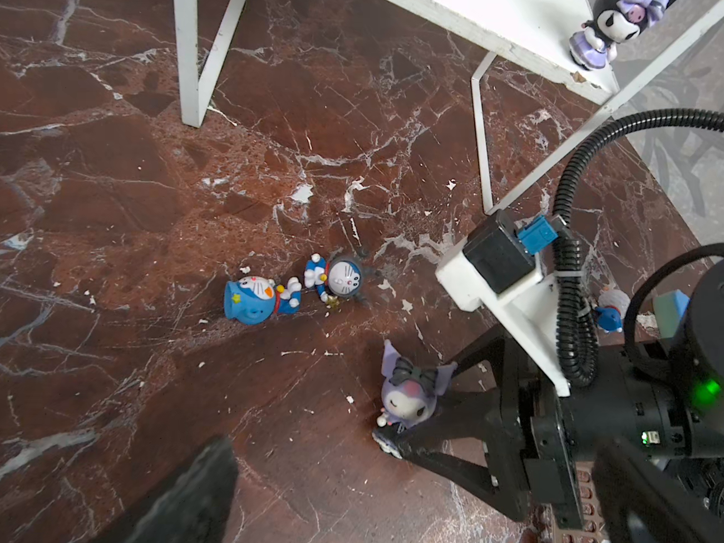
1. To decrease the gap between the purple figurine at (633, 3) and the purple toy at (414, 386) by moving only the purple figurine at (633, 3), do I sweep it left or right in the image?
Left
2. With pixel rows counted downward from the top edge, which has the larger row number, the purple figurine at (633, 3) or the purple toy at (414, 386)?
The purple toy
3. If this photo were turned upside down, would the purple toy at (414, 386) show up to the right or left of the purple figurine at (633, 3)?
Right
